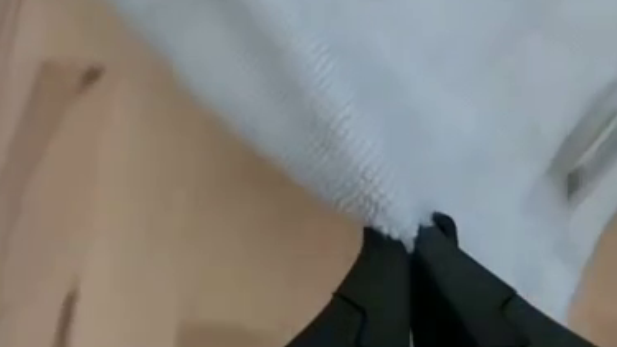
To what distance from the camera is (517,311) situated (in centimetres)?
6.8

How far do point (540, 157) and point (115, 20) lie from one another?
192 mm

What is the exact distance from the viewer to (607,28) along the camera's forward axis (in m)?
0.23

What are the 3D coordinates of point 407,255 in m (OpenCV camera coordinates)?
(0.017, 0.014, 0.090)

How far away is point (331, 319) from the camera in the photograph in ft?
0.22

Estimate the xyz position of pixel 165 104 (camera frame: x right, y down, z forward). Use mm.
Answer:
(-62, -30, 238)

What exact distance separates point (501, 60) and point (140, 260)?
17.6 cm

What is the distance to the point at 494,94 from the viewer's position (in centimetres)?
21.6

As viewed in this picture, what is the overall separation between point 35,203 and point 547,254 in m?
0.22

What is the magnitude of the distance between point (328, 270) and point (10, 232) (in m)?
0.14

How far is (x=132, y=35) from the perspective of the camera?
9.37 inches

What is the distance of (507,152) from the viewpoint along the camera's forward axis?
0.700ft

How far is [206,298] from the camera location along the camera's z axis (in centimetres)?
23.4

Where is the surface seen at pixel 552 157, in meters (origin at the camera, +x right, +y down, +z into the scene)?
(0.104, -0.007, 0.219)

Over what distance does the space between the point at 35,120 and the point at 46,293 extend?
74 millimetres

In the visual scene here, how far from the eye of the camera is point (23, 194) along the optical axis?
236 mm

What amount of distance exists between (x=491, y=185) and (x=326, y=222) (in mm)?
73

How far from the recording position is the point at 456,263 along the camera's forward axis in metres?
0.09
